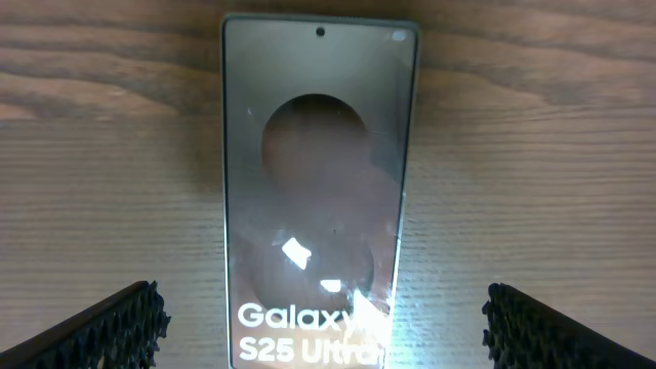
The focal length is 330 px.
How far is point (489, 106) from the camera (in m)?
0.144
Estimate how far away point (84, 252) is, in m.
0.153
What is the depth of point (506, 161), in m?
0.150
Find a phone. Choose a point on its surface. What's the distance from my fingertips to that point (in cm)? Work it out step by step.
Where the fingertips would meet: pixel (327, 303), depth ≈ 9.5 cm
Phone: pixel (320, 71), depth ≈ 12.9 cm
Forward = object depth - fingertip depth = 12.9 - 9.5 = 3.4 cm
Right of the fingertips ≈ -0.3 cm
Down from the fingertips ≈ -7.8 cm
Distance = √(forward² + right² + down²) = √(3.4² + (-0.3)² + (-7.8)²) = 8.5 cm
